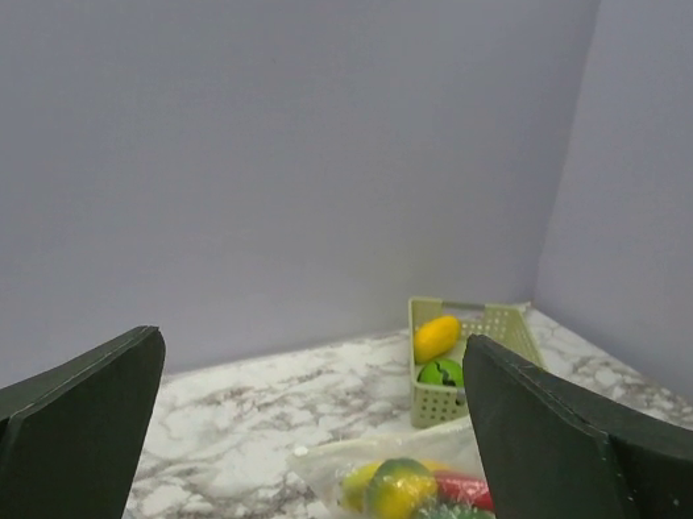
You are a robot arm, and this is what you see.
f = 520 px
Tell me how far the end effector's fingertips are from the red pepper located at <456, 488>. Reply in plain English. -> The Euclidean distance from the gripper fingertips to the red pepper located at <456, 488> is 44.5 centimetres.
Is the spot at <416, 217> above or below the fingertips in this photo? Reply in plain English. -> In the photo, the spot at <416, 217> is above the fingertips.
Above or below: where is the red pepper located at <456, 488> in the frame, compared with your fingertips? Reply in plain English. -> The red pepper located at <456, 488> appears below the fingertips in the frame.
